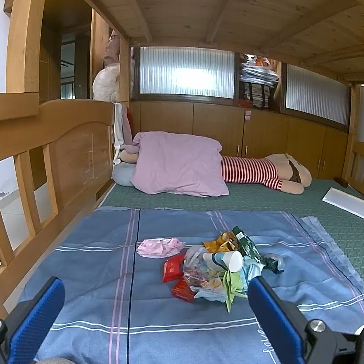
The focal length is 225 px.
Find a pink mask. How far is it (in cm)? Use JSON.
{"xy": [161, 247], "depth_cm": 62.8}
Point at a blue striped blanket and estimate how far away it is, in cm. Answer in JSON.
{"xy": [128, 309], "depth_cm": 47.2}
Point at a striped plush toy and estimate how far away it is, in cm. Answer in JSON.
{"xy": [263, 171], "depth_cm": 124.9}
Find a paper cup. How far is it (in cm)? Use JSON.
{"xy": [224, 260], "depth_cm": 50.8}
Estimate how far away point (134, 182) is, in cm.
111.3
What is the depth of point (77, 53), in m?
3.145
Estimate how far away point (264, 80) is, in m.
1.450
